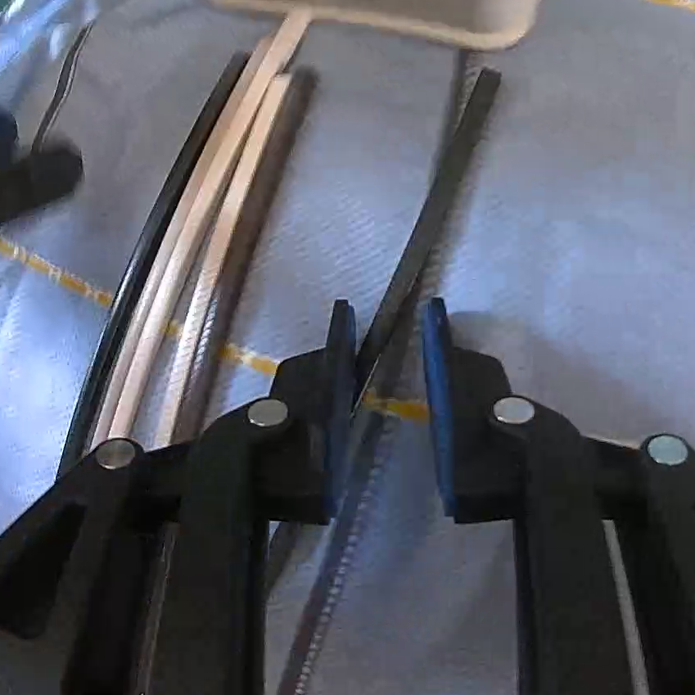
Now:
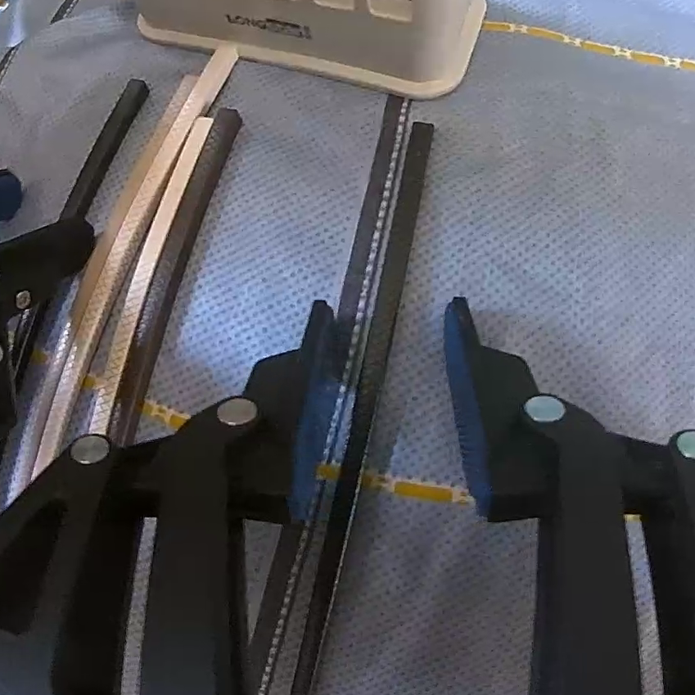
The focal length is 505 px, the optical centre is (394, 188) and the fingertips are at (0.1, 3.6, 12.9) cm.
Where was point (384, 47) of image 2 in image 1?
[450, 2]
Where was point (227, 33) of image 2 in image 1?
out of view
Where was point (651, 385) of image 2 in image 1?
out of view
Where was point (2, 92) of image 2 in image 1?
[81, 65]
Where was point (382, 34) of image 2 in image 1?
out of view
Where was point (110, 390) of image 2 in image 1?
[192, 336]
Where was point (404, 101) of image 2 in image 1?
[471, 54]
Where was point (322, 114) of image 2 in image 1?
[391, 70]
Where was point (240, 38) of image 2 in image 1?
[311, 0]
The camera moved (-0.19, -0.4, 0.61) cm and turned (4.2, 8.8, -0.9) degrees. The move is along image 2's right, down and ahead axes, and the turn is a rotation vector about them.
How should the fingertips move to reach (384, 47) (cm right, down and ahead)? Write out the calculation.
Match in image 1: (450, 2)
Lens distortion: too large to triangulate
Depth by eye: about 15.1 cm
Right of the camera = (x - centre x) * depth / focal length = (384 - 394) * 15.1 / 505 = -0.3 cm
Down from the camera = (y - centre y) * depth / focal length = (47 - 188) * 15.1 / 505 = -4.2 cm
From the fingertips = (right, down, depth) - fingertips = (-0.3, -4.2, 15.1) - (0.1, 3.6, 12.9) = (-0.4, -7.8, 2.2) cm
Between the fingers? no
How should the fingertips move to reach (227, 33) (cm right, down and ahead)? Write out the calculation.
Match in image 1: out of view, so can't triangulate
Depth by eye: about 16.5 cm
Right of the camera: about -5.9 cm
Down from the camera: about -5.5 cm
From the fingertips = (right, down, depth) - fingertips = (-5.9, -5.5, 16.5) - (0.1, 3.6, 12.9) = (-6.0, -9.1, 3.6) cm
Between the fingers? no
